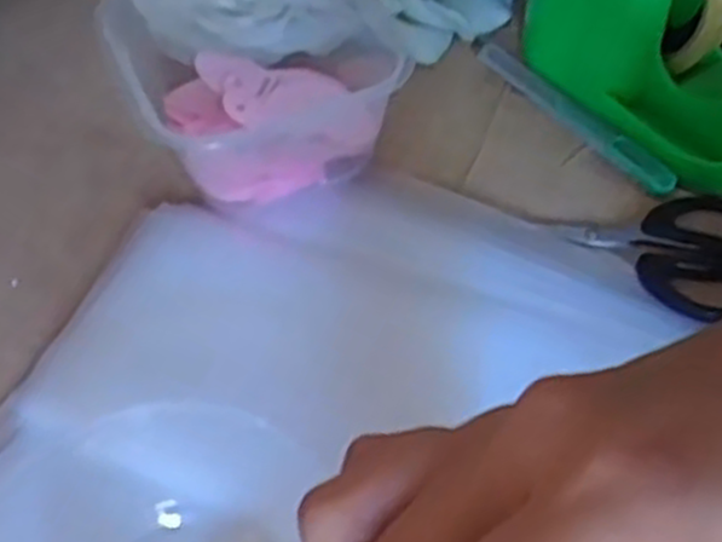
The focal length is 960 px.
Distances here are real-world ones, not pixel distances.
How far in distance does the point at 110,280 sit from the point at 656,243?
23.4cm

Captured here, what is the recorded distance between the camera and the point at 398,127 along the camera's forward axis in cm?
47.0

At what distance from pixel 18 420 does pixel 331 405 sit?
11.4 cm

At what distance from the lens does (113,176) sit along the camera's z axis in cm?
45.7

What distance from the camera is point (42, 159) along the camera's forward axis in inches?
18.53

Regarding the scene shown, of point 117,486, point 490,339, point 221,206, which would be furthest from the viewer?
point 221,206

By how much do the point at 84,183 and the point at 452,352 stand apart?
0.623ft

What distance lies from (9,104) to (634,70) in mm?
301

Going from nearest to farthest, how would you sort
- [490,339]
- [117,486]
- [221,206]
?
[117,486], [490,339], [221,206]

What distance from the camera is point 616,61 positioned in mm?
440

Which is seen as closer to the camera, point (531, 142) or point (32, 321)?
point (32, 321)

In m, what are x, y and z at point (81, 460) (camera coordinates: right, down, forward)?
(-0.099, 0.068, 0.361)

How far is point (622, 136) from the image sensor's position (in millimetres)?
448

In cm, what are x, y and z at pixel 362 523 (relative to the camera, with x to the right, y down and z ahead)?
(0.0, 4.5, 17.3)

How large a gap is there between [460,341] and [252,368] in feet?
0.274

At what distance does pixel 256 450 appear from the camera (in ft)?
1.182

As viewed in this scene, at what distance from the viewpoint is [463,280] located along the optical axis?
41.3cm

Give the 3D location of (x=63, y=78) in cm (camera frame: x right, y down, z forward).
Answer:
(-14.5, -9.5, 49.7)

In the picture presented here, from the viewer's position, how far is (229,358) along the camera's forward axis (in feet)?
1.262

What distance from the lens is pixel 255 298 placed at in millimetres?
405

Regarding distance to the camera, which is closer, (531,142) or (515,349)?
(515,349)

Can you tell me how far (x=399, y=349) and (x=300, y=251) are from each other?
6.5cm
